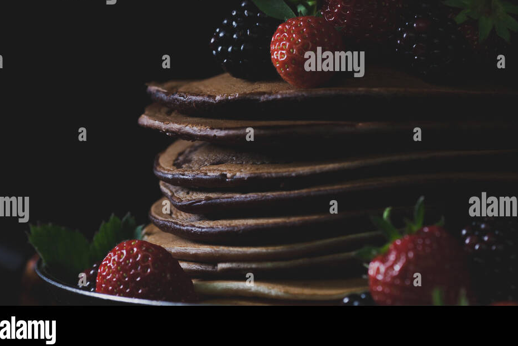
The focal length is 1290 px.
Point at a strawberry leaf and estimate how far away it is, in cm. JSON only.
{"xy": [77, 248], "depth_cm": 41.6}
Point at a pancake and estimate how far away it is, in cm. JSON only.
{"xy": [351, 132], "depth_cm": 36.3}
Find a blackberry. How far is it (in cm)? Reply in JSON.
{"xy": [504, 259], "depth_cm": 35.1}
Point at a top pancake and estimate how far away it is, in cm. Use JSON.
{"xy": [345, 98], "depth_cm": 36.7}
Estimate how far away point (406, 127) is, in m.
0.364
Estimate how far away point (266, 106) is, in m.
0.373
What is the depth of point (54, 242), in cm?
41.5
